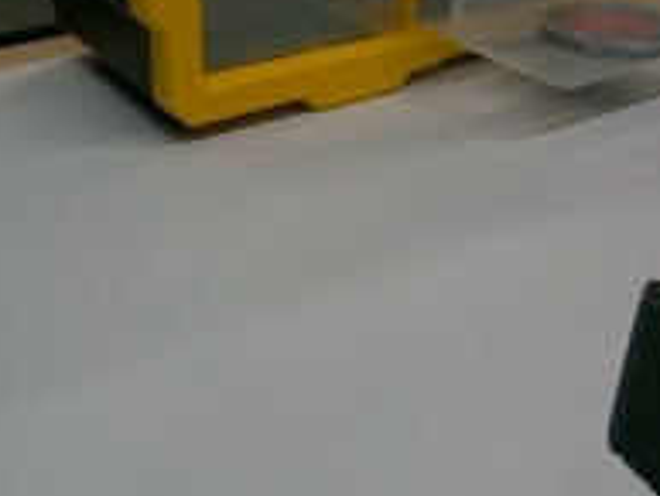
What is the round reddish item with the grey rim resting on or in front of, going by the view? It appears to be on or just behind a clear, see-through panel next to the yellow-framed object.
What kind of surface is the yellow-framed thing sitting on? a plain pale grey-white surface
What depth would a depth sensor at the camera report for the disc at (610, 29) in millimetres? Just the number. 328
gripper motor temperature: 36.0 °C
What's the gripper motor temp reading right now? 36.0 °C
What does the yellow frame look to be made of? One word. Plastic
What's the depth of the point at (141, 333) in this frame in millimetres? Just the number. 221
